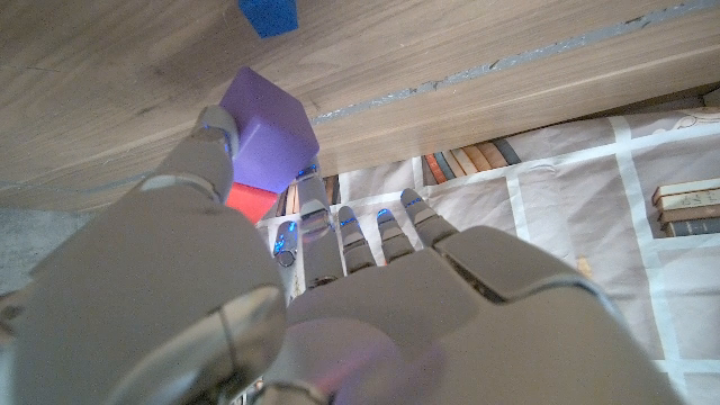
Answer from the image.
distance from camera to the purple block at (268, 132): 123 mm
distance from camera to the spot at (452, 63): 250 mm
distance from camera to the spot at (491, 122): 403 mm
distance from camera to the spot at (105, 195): 519 mm
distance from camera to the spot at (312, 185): 147 mm
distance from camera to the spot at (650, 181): 387 mm
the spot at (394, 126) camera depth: 376 mm
